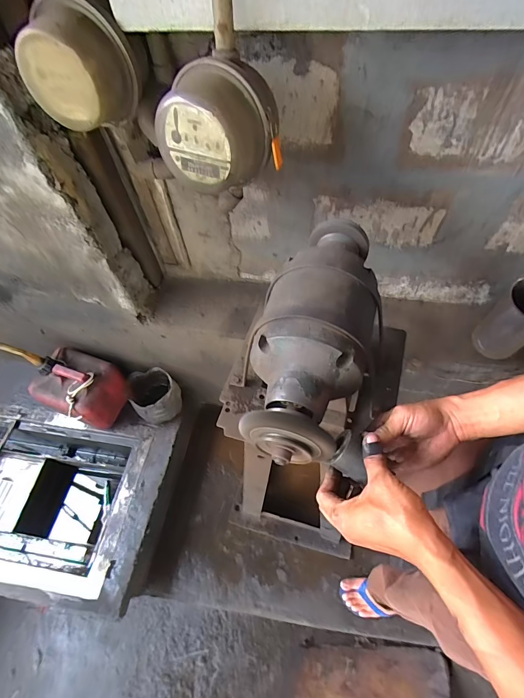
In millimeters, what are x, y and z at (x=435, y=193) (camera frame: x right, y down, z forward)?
(390, -343, 796)

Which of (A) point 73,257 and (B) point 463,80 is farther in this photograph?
(A) point 73,257

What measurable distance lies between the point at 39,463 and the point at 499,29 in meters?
1.906

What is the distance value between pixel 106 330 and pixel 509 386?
112.8cm

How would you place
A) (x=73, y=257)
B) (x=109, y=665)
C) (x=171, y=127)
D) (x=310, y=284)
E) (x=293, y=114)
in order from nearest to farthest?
(x=310, y=284)
(x=171, y=127)
(x=293, y=114)
(x=73, y=257)
(x=109, y=665)

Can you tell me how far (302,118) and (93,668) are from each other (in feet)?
7.976

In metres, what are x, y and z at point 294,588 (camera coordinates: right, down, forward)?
(0.112, 0.790, 1.114)

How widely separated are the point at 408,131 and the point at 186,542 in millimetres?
1348

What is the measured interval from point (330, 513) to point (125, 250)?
2.807 feet

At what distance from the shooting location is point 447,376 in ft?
3.298

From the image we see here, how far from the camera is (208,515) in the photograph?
4.237 feet

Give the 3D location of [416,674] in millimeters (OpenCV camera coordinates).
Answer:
(480, 1005, 1014)

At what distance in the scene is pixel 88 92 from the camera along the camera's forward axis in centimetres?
59.3

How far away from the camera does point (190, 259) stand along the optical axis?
3.604 ft

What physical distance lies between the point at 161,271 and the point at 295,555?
1.036m

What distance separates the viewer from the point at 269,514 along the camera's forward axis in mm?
1206

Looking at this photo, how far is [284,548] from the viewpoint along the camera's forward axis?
1.176 meters

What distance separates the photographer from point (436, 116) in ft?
2.251

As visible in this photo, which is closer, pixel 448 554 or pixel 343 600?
pixel 448 554

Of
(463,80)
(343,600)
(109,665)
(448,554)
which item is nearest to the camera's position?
(448,554)

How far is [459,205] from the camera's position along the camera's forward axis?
804mm

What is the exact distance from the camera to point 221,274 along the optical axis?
3.700 feet

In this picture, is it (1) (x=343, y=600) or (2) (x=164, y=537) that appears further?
(2) (x=164, y=537)
